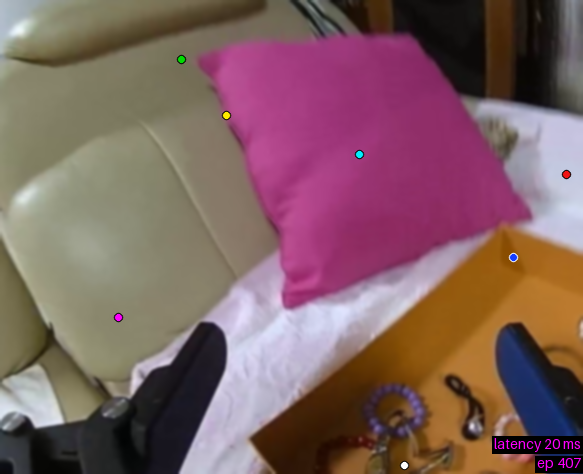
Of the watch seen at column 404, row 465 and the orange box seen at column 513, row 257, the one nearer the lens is the watch.
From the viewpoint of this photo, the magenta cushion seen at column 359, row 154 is 0.445 meters away.
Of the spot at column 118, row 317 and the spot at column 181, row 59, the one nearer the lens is the spot at column 118, row 317.
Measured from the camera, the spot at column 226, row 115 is 0.505 meters away.
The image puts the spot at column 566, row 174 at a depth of 0.552 meters.
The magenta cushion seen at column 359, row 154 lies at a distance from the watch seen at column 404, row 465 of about 0.332 meters.
